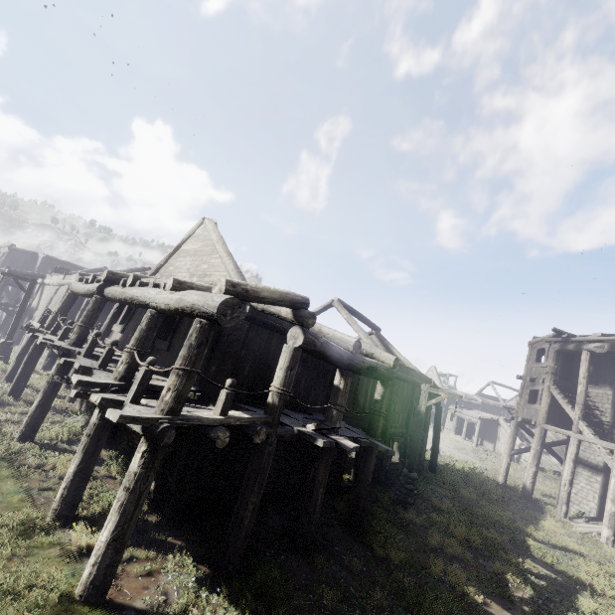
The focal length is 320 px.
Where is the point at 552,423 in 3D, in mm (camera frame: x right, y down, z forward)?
(15103, 7188, 19778)

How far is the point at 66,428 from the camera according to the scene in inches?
394

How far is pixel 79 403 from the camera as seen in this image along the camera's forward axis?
13333mm

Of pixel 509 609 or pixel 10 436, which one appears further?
pixel 10 436

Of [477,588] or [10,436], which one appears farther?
[10,436]

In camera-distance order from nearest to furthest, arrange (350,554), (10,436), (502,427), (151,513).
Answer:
(151,513)
(350,554)
(10,436)
(502,427)

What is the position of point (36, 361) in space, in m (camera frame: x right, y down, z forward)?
(-11.01, 2.19, 12.76)

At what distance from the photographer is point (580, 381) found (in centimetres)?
1811

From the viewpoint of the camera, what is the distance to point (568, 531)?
15.0 meters

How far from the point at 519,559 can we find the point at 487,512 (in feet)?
13.4

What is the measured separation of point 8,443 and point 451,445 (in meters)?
33.8

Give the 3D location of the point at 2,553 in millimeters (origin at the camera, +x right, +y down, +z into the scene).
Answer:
(-4775, 3860, 4917)

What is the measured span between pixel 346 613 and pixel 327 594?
0.49 m

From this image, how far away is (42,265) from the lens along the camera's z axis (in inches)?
1278

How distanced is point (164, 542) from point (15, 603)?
9.06 ft

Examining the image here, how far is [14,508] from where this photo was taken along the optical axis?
610 cm

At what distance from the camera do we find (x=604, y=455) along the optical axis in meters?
15.8

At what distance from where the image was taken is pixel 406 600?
6.68 meters

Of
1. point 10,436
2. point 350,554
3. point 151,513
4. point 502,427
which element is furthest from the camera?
point 502,427

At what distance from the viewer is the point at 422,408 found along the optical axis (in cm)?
1329

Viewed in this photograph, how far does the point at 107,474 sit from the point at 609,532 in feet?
68.4

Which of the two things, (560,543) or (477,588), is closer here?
(477,588)

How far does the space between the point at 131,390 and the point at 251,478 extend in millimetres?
2963
